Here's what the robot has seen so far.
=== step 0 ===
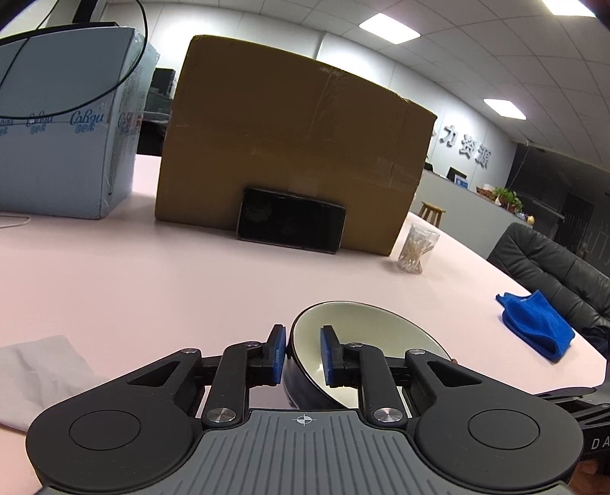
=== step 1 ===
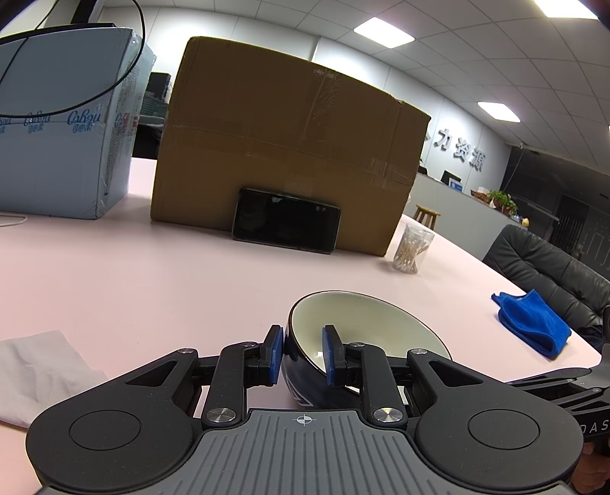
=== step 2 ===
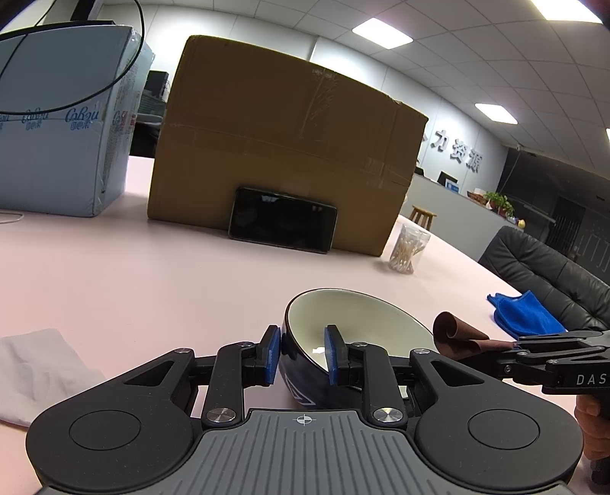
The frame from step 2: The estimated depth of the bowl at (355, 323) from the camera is 8.0 inches.
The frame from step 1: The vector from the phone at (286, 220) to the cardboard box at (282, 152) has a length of 4.1 inches.
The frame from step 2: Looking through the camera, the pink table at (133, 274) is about 9.9 inches away.
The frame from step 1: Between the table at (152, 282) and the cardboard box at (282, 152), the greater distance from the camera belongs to the cardboard box.
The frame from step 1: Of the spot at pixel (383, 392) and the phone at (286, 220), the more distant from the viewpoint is the phone at (286, 220).
